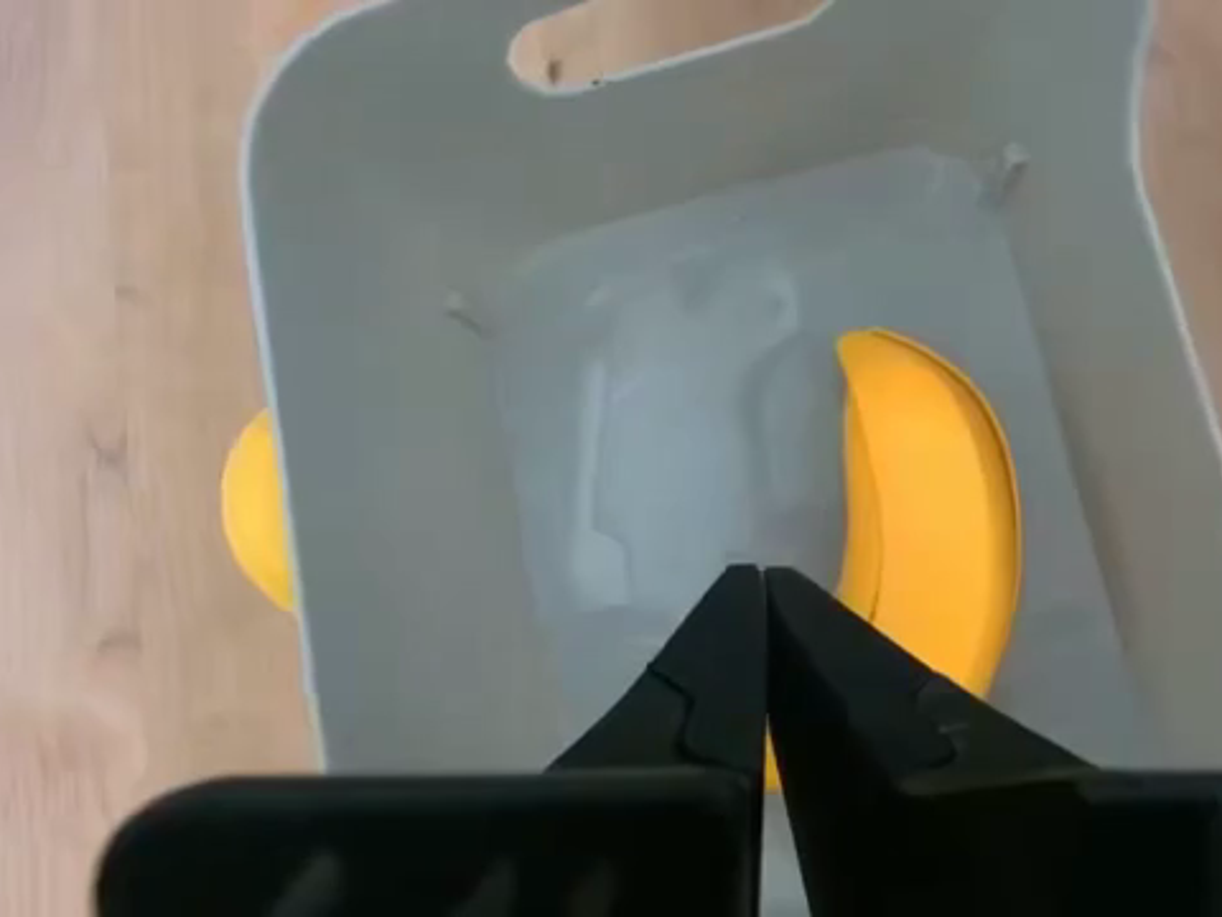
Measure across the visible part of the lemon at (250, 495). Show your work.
Physical size ≈ 3.5 cm
Opposite edges: (241, 429), (264, 595)
Apparent size = √((264 - 241)² + (595 - 429)²) = 168 px
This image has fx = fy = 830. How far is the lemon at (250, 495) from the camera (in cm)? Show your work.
Distance from the camera = focal length · physical size / apparent size = 830 · 3.5 / 168 = 17.3 cm
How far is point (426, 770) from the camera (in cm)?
13.6
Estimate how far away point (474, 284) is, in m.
0.195
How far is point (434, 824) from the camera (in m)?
0.035
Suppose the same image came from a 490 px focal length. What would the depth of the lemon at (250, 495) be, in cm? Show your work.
Distance from the camera = focal length · physical size / apparent size = 490 · 3.5 / 168 = 10.2 cm
